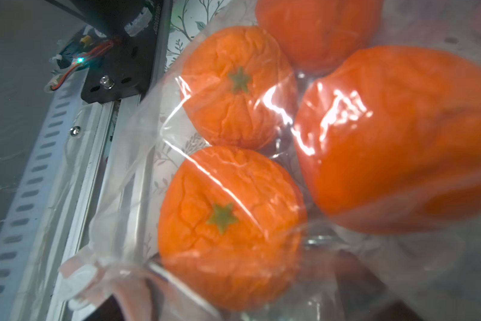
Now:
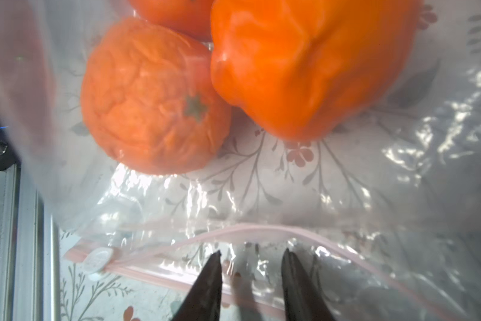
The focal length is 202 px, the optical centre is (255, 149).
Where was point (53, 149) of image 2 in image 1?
[157, 103]
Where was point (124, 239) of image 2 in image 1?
hidden
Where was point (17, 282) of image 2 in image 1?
[98, 217]
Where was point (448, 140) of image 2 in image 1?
out of view
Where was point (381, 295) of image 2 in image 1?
out of view
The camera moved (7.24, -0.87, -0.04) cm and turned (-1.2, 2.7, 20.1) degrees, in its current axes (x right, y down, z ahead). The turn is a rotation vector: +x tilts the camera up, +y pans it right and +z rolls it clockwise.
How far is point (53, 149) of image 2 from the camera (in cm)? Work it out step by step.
Same point in image 1: (157, 103)
Lens distortion: small
With the camera's turn undone = (157, 103) rotated by (1.2, -2.7, -20.1) degrees = (134, 137)
Disparity in x = 134 - 53 = 81 px
Pixels from centre = 134 - 255 = -121 px
Depth = (focal length × move right - pixels from centre × move ahead) / disparity = (202 × 7.24 - (-121) × (-0.04)) / 81 = (1462.48 - 4.84) / 81 = 1457.64 / 81 = 18.0 cm
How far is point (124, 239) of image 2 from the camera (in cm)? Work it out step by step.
Same point in image 1: hidden, so can't triangulate
Depth ≈ 12.9 cm
